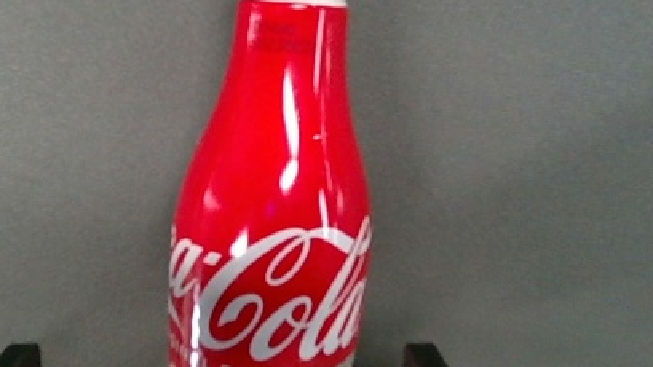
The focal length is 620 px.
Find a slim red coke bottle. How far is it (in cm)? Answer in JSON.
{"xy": [273, 224], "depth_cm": 13.1}
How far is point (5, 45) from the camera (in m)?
0.179
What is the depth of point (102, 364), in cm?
19.5
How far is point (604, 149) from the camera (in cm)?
17.8
